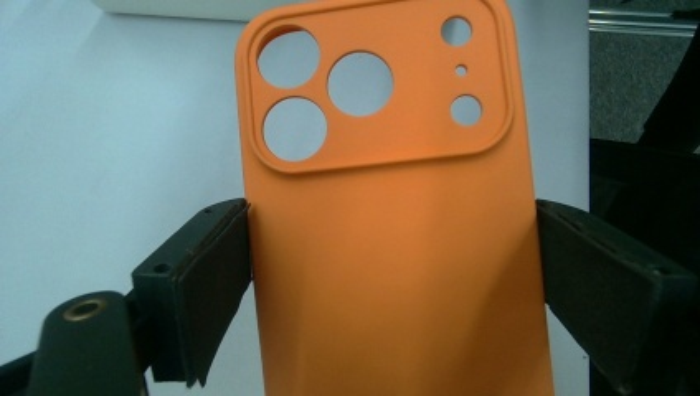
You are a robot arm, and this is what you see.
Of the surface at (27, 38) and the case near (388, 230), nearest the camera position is the case near (388, 230).
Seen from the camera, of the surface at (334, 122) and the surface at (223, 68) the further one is the surface at (223, 68).
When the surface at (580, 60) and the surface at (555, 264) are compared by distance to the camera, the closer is the surface at (555, 264).
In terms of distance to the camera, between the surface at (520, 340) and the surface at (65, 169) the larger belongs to the surface at (65, 169).
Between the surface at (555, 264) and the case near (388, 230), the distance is 0.037 m.
